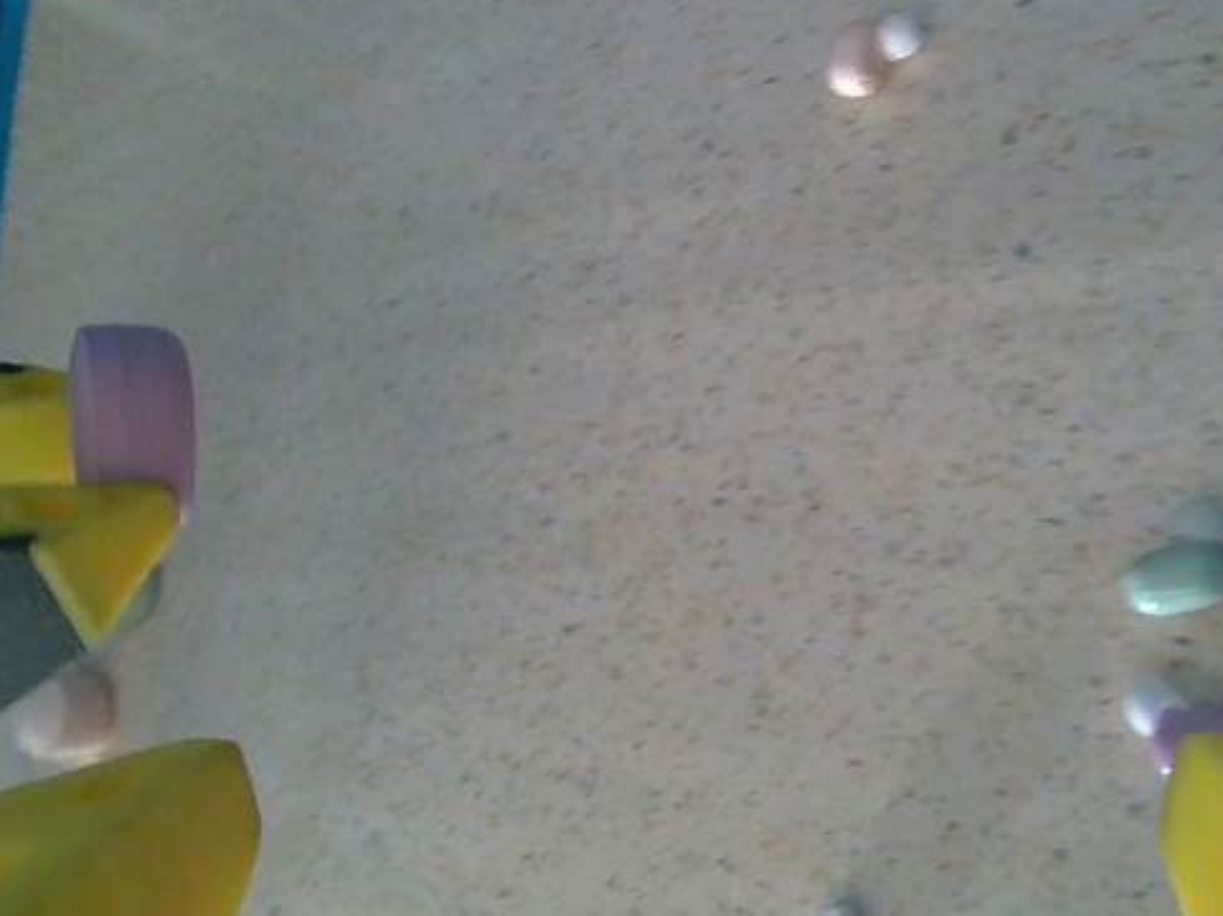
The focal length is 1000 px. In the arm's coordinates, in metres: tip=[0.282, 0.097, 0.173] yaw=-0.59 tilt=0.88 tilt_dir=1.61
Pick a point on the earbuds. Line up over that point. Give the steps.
Earbuds: at (1183, 579)
Where the gripper would land: (1125, 695)
Error right in the image ≈ 0.016 m
Error up in the image ≈ 0.024 m
Image right, in the arm's axes = (cos(yaw), sin(yaw)) = (cos(-0.59), sin(-0.59)) = (0.831, -0.556)
Image up, in the arm's axes = (-sin(yaw), cos(yaw)) = (0.556, 0.831)
Move = error right × image right + error up × image up = 0.016 × (0.831, -0.556) + 0.024 × (0.556, 0.831) = (0.027, 0.011) m
Target = tip + move = (0.282, 0.097) + (0.027, 0.011) = (0.309, 0.108) m
Distance to move = √(0.027² + 0.011²) = 0.029 m
Already lined up (within 0.02 m)? 0.029 ≥ 0.02, so no
